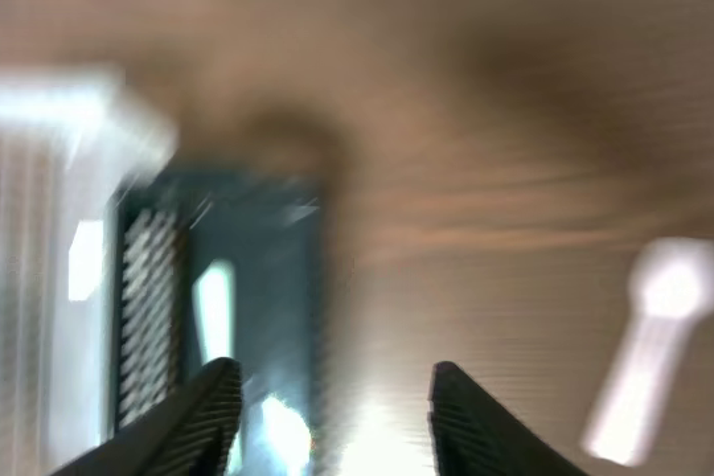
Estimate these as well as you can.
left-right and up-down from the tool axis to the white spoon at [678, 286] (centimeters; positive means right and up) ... +24, -8
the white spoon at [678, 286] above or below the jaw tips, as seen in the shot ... above
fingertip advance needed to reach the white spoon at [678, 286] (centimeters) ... 18
